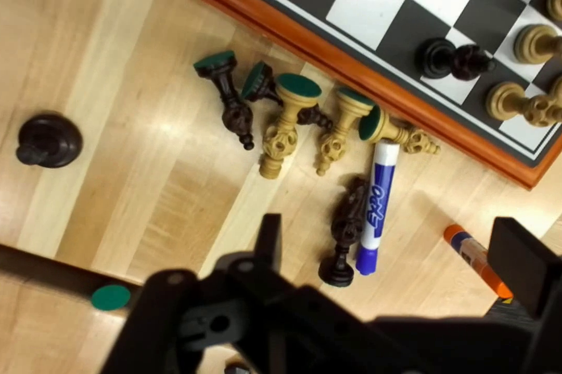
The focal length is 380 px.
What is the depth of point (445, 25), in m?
0.259
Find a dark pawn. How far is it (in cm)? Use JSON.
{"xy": [51, 140], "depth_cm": 24.5}
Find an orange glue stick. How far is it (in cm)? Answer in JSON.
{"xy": [476, 259], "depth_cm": 30.4}
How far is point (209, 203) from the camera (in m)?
0.295
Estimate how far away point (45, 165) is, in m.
0.253
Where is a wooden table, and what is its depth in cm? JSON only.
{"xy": [182, 202], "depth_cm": 29.1}
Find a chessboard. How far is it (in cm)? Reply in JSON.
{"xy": [486, 150], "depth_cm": 30.2}
